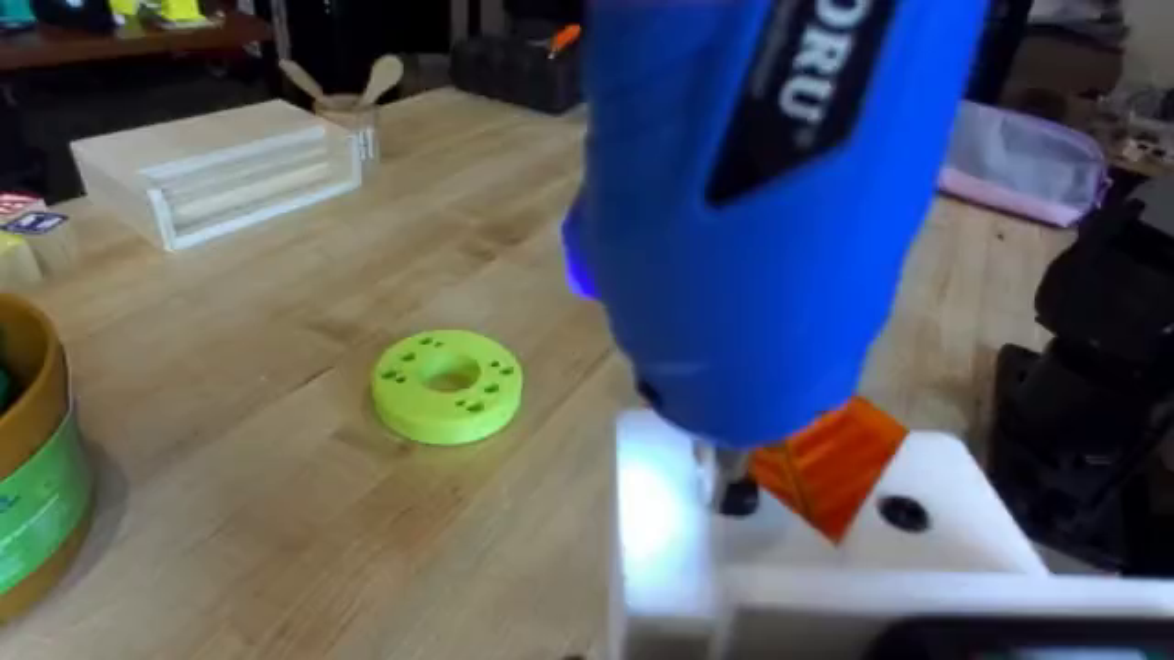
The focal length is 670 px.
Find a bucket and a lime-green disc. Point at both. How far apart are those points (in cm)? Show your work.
Bucket: pixel (37, 466), depth ≈ 26.6 cm
Lime-green disc: pixel (446, 384), depth ≈ 41.9 cm
Offset in the image plane ≈ 13.4 cm
Depth offset = 41.9 - 26.6 = 15.3 cm
Total distance = √(offset in the image plane² + depth offset²) = √(13.4² + 15.3²) = 20.3 cm
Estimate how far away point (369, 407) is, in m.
0.407
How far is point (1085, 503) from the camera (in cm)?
37.7
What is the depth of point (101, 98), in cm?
264.8
